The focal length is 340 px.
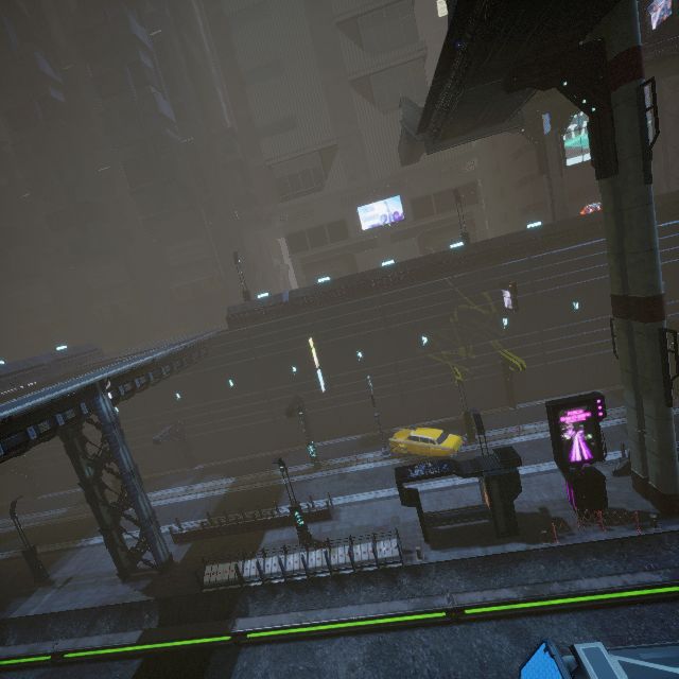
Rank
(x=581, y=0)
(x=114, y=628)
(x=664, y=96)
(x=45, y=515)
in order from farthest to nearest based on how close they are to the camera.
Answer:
(x=664, y=96)
(x=45, y=515)
(x=114, y=628)
(x=581, y=0)

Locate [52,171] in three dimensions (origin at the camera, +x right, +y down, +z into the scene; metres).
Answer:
(-34.34, -20.12, 40.62)

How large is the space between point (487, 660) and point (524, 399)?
20507mm

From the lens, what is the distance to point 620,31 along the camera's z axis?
12078mm

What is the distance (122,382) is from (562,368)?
32.4 metres

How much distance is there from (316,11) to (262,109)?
38.4 ft

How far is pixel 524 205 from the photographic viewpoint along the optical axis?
37500 mm

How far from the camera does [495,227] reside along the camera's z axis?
47.1 m

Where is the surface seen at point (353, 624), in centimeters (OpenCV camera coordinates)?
(64, 1266, 1509)

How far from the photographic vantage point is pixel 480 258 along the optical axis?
27.8m

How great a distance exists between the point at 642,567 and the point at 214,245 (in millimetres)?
46797

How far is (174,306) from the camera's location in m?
46.1

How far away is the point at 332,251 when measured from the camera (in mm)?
42875

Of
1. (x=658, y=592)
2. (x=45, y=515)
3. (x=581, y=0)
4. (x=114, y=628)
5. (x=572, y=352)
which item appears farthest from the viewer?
(x=45, y=515)

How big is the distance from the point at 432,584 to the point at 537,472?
30.8ft

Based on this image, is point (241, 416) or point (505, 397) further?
point (241, 416)

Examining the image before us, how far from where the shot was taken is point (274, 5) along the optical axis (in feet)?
125

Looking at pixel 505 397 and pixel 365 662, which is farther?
pixel 505 397

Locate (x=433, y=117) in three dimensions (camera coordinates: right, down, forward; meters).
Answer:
(4.79, -11.33, 17.31)

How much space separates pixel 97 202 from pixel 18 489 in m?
34.2

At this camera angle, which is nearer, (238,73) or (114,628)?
(114,628)

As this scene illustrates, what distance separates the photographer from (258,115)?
40594mm

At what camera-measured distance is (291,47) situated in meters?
38.8
